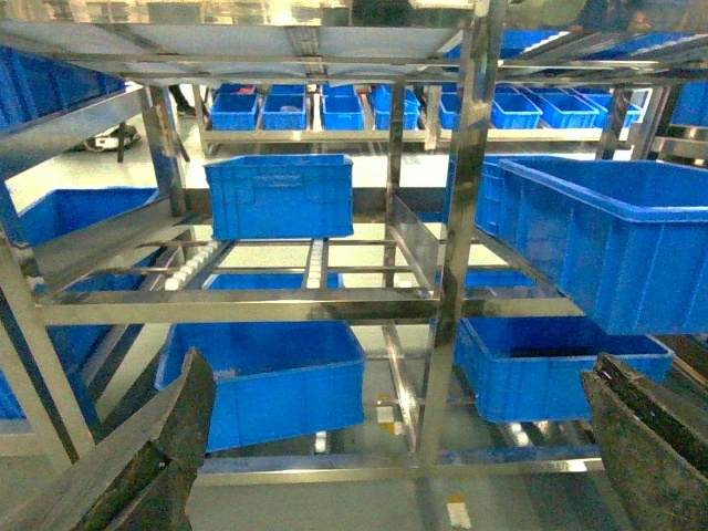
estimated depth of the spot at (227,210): 96.4 centimetres
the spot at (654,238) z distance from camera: 52.2 centimetres
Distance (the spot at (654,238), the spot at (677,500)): 54.3 centimetres
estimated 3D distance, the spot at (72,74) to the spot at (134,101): 17.0 centimetres
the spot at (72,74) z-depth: 91.8 centimetres
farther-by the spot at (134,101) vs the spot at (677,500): 101.0 centimetres
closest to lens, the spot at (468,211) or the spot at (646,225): The spot at (646,225)
